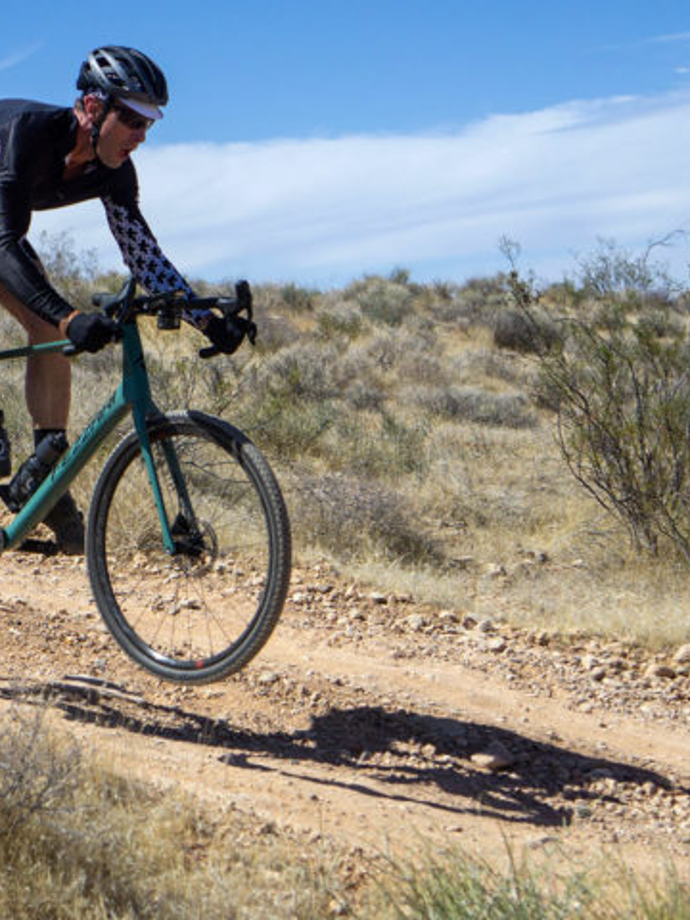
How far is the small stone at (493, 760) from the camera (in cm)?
427.7
